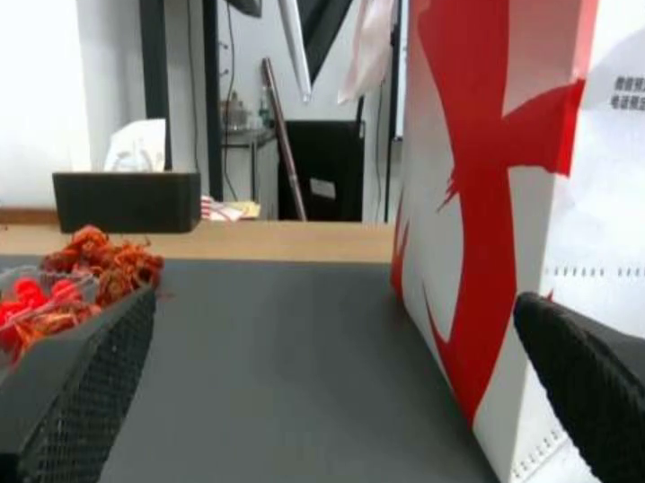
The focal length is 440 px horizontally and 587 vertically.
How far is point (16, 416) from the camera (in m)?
0.07
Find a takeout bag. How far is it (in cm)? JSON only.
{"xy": [565, 120], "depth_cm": 19.1}
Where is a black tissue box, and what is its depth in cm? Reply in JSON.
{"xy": [125, 203], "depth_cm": 74.6}
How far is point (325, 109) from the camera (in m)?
2.75
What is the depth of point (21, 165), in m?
0.83
